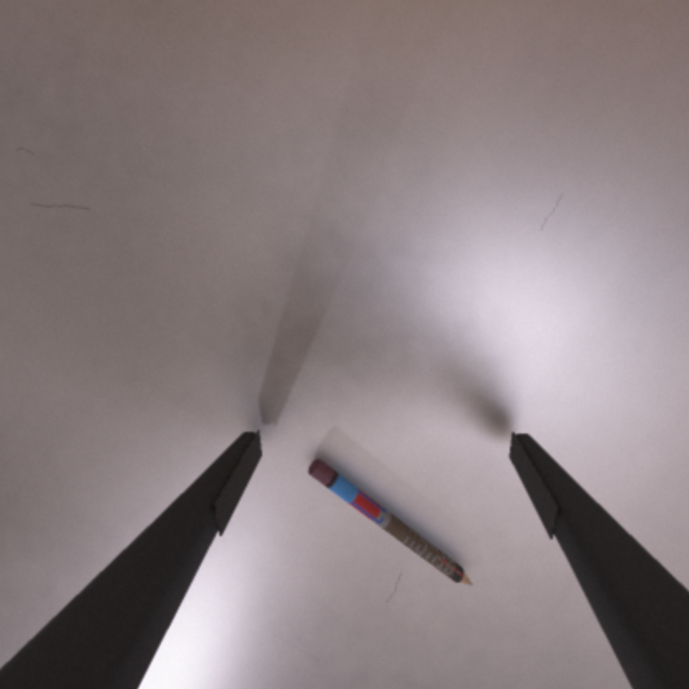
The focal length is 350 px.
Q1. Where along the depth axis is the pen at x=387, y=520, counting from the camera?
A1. 6.3in

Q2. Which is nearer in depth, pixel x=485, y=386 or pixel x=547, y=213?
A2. pixel x=547, y=213

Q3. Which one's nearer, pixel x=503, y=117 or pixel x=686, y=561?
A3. pixel x=503, y=117

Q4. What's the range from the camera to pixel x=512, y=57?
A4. 3.8in

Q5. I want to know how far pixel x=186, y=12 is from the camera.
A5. 4.0in

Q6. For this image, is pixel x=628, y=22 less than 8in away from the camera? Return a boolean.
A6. true

